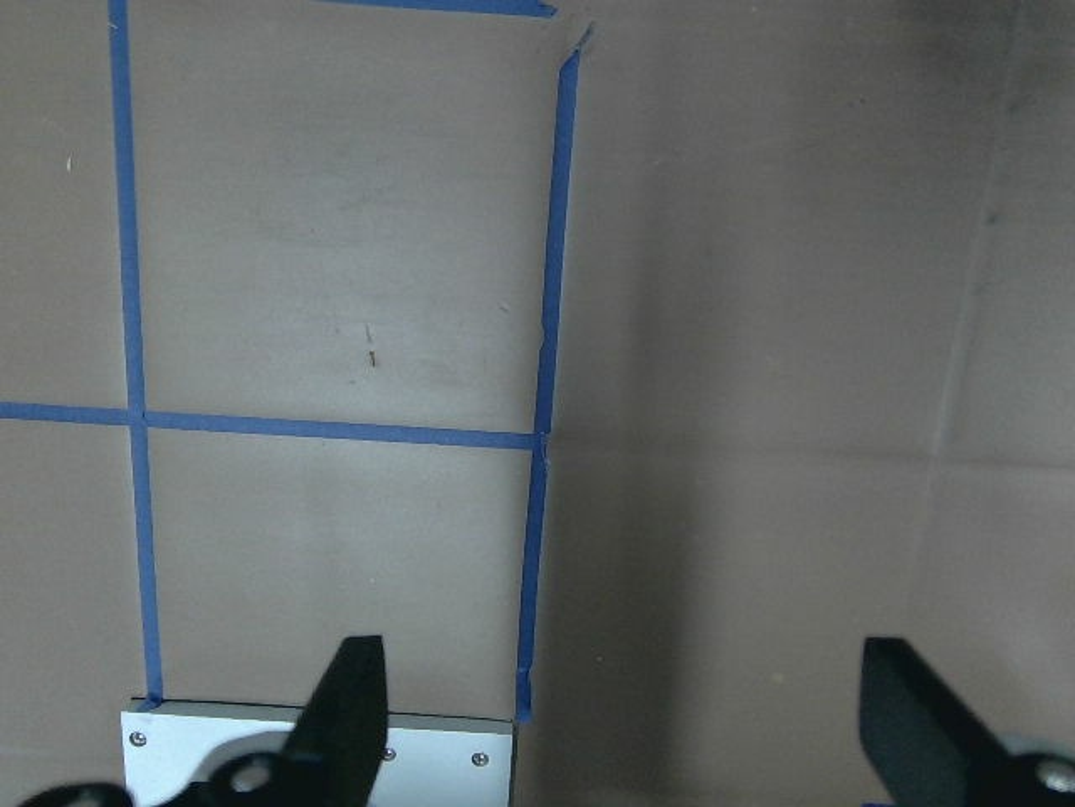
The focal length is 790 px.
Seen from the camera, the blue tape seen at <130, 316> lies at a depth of 455 mm.
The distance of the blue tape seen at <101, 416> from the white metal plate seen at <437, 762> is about 303 mm.
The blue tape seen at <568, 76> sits 425 mm from the camera.
